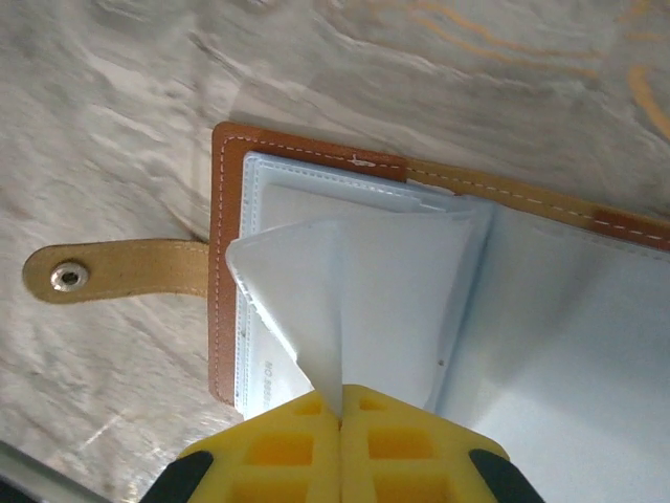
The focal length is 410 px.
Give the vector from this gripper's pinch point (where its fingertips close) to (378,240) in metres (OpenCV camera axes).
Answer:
(0.010, -0.038, 0.014)

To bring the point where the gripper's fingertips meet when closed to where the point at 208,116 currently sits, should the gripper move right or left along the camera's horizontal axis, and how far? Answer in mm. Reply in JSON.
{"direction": "left", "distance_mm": 40}

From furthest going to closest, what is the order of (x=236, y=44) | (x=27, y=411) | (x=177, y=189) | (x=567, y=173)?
(x=27, y=411)
(x=177, y=189)
(x=236, y=44)
(x=567, y=173)

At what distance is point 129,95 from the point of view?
132 mm

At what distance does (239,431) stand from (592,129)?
9.4cm

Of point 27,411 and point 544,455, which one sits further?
point 27,411

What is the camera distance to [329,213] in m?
0.115

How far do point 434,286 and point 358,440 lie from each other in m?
0.051

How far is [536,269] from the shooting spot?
0.099 metres

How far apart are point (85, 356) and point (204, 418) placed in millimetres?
69

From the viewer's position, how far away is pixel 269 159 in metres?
0.118

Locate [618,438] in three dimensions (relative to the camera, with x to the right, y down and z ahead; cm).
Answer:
(7.1, 4.7, 10.2)

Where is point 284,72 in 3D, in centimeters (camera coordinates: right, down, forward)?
(-1.4, -4.8, 11.0)

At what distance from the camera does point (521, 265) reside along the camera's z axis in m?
0.100

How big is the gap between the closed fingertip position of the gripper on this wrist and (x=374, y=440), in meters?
0.024

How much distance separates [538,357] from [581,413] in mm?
18

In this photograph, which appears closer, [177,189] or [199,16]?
[199,16]

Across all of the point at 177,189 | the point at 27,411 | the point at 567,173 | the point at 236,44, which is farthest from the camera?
the point at 27,411

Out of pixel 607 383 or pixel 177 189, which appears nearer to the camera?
pixel 607 383

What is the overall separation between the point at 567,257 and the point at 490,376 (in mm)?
39

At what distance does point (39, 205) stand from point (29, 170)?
0.015 meters

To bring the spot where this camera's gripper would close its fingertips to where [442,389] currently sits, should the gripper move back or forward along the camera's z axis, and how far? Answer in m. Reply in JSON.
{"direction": "forward", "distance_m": 0.026}

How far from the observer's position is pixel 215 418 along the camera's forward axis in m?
0.170

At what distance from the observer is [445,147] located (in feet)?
0.330

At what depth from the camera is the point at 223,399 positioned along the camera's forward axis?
163mm

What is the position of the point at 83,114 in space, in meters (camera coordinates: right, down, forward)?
(-0.089, -0.048, 0.142)

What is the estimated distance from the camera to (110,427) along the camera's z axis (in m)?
0.204
